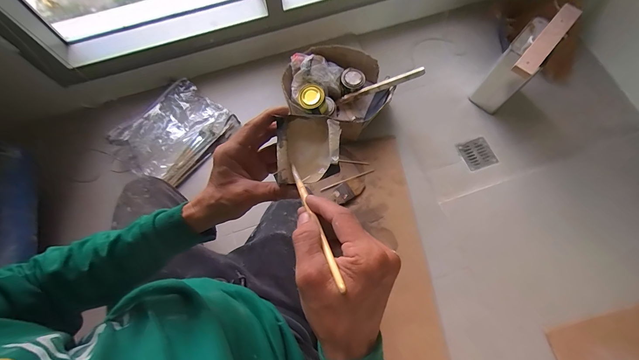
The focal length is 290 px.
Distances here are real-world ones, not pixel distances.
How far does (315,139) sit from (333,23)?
822 mm

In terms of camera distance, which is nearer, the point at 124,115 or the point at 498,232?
the point at 498,232

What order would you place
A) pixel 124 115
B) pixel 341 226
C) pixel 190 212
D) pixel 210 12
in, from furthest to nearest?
pixel 124 115
pixel 210 12
pixel 190 212
pixel 341 226

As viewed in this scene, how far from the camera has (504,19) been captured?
109.0cm

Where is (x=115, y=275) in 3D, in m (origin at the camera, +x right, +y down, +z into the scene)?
(-0.244, 0.113, 0.351)

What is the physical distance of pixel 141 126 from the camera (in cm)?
88.9

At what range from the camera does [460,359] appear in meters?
0.751

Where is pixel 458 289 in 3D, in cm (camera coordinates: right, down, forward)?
(38.1, 29.9, 80.7)

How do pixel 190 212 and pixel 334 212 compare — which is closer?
pixel 334 212

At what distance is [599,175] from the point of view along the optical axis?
0.926 m

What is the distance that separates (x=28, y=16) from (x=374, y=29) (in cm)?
98.8

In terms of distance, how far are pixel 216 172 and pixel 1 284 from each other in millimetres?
241

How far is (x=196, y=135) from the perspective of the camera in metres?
0.917

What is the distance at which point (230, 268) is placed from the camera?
55.1 centimetres

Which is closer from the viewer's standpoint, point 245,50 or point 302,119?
point 302,119

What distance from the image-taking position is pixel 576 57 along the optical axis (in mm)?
1099

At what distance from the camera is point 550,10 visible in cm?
104.7

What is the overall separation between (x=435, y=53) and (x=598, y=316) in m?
0.902

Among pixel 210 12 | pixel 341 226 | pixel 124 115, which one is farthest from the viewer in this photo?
pixel 124 115

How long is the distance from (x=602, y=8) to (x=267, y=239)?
54.25 inches

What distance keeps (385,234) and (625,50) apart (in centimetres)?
107.6

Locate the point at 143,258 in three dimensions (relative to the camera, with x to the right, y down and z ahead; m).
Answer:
(-0.213, 0.095, 0.357)

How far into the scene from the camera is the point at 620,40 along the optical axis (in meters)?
1.022
